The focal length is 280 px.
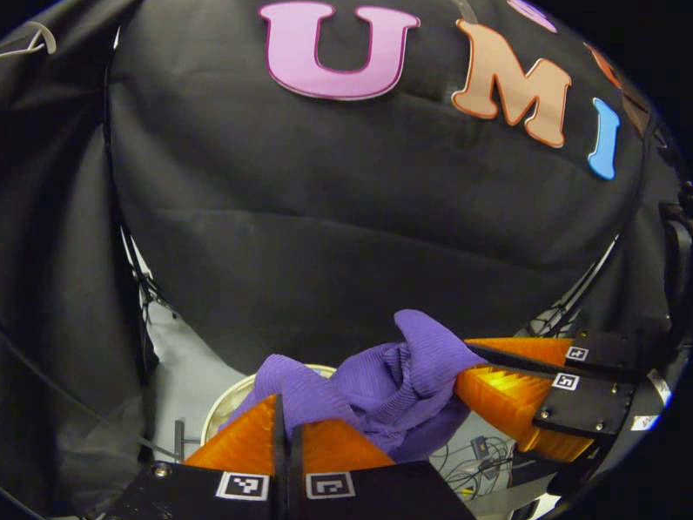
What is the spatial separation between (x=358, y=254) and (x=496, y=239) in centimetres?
33.2

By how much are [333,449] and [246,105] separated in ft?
1.829

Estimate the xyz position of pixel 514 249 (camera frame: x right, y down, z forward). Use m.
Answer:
(0.415, -0.034, 0.594)

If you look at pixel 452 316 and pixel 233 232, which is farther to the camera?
pixel 452 316

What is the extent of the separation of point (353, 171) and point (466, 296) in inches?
16.75

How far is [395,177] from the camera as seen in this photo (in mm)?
522

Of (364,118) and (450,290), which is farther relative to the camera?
(450,290)

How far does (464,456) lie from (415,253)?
0.764 meters

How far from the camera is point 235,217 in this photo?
49.9cm

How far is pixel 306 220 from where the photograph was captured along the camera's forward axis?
0.523m

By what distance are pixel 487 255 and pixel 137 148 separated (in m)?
0.810

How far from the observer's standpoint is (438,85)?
43.3 cm

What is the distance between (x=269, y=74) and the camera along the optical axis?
0.400 metres

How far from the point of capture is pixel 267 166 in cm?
47.2

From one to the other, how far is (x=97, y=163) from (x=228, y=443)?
0.664 meters

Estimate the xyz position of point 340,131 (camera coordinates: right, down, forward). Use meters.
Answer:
(0.001, -0.274, 0.473)

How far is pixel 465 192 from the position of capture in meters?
0.544

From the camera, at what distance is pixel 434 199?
0.543m

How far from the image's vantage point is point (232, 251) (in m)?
0.529

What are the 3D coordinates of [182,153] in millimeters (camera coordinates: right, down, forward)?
(-299, -239, 427)

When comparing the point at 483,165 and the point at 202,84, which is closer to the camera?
the point at 202,84
